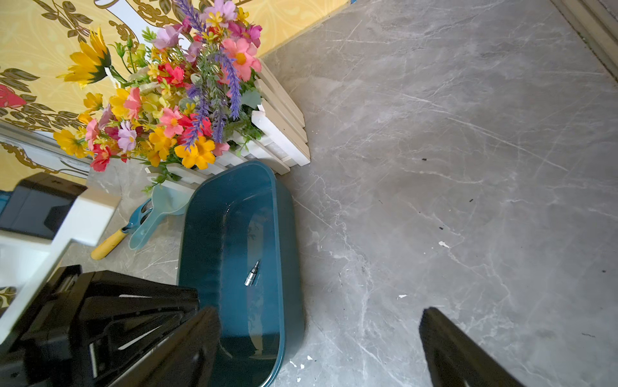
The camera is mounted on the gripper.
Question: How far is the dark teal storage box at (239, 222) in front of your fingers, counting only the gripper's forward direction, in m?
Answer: 0.239

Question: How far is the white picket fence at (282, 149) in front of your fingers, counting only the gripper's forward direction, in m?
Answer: 0.241

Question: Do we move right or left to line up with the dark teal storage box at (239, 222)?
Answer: left

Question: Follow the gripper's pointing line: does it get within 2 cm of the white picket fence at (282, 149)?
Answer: No.

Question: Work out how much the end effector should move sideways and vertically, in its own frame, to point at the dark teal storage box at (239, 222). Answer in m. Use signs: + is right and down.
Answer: (-0.130, 0.112)

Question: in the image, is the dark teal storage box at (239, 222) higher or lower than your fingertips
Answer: Higher.

